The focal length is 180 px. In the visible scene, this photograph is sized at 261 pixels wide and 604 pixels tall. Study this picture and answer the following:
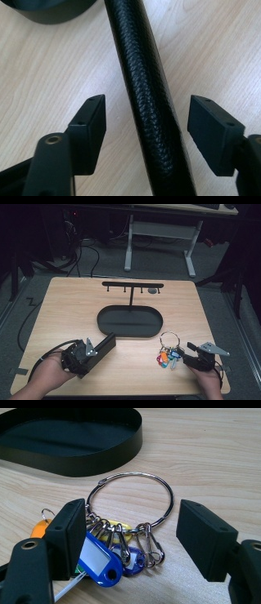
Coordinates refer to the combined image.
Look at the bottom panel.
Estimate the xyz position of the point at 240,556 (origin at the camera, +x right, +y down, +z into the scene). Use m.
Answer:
(0.040, 0.019, 0.068)

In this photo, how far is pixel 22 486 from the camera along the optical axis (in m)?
0.213

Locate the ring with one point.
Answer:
(130, 473)

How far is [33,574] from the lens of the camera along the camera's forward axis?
0.166ft

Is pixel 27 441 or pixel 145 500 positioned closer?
pixel 145 500

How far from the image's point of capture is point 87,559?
0.117 meters

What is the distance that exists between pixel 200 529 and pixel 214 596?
0.067m

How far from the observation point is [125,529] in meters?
0.152

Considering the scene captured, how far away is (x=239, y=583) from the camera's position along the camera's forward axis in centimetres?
6.7

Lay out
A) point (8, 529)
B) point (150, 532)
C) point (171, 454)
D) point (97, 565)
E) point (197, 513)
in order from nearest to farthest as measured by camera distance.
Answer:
point (197, 513) → point (97, 565) → point (150, 532) → point (8, 529) → point (171, 454)

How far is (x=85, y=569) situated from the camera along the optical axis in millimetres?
115

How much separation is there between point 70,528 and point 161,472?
0.529 ft

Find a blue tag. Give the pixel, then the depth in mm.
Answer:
(102, 563), 115 mm

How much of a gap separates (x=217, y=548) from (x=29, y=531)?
163mm

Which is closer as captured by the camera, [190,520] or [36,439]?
[190,520]

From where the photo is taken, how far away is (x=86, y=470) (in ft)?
0.687

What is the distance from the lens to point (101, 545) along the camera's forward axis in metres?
0.119

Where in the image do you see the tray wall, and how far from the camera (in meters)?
[79,469], 0.208 meters

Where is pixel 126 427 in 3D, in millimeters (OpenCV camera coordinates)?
(-6, -128, 291)

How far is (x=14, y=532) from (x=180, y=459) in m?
0.204
